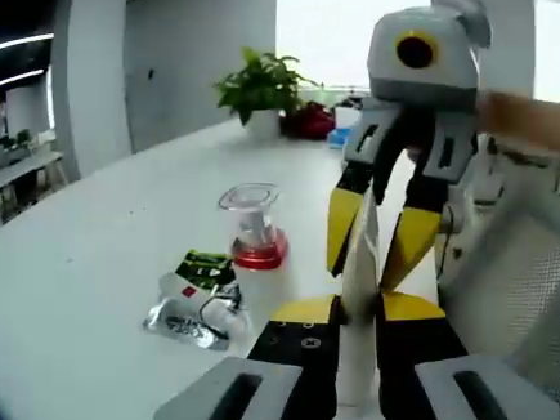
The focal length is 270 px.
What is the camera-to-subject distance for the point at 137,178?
78.7 centimetres

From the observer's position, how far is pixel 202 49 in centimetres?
231.5

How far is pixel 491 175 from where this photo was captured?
1696 mm

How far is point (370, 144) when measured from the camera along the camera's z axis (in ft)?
0.53

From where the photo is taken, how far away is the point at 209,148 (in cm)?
102.6

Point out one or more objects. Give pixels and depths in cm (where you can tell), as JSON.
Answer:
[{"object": "silver packet", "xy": [187, 318], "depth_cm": 29.3}, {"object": "green-black sachet", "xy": [204, 273], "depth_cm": 36.3}, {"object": "white table", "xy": [77, 286]}, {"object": "slim white tube", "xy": [357, 356], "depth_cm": 11.8}, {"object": "clear cap", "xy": [255, 228]}]

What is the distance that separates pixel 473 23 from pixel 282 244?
20.2 cm

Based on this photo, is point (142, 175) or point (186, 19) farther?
point (186, 19)

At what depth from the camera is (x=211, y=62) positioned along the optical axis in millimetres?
2348

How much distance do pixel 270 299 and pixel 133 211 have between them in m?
0.50

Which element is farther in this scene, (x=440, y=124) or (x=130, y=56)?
(x=130, y=56)

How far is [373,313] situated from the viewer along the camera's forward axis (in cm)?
10.9

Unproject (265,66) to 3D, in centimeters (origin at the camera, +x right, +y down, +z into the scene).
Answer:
(-7.7, -53.7, 94.1)

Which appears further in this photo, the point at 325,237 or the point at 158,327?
the point at 325,237

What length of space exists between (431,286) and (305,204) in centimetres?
29.9

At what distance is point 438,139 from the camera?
0.14 metres

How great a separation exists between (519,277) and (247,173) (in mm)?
653

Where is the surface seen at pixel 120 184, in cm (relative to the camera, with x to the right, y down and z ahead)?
(-51.1, -5.9, 75.2)
